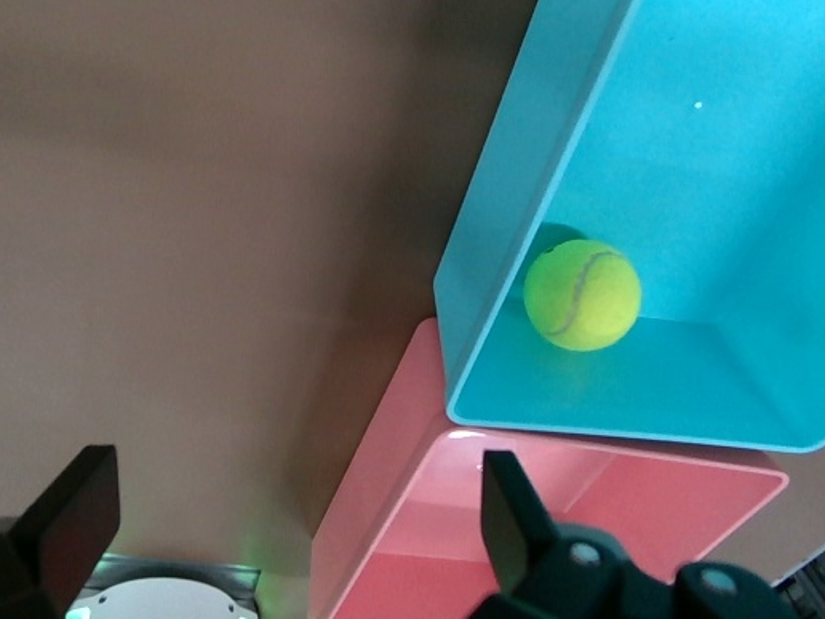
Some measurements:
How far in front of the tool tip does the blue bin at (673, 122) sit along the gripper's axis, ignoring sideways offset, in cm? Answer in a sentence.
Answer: Counting only the direction the gripper points, the blue bin is ahead of the jaw tips by 19.4 cm.
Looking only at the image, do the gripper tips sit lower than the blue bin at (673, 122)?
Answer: Yes.
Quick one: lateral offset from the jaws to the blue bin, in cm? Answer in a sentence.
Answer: Measured left/right from the fingertips, the blue bin sits 19.7 cm to the right.
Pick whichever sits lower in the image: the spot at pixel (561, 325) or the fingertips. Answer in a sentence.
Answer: The fingertips are lower in the image.
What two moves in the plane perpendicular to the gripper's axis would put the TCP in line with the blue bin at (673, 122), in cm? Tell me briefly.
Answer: Shift 19.7 cm to the right and 10.3 cm up.
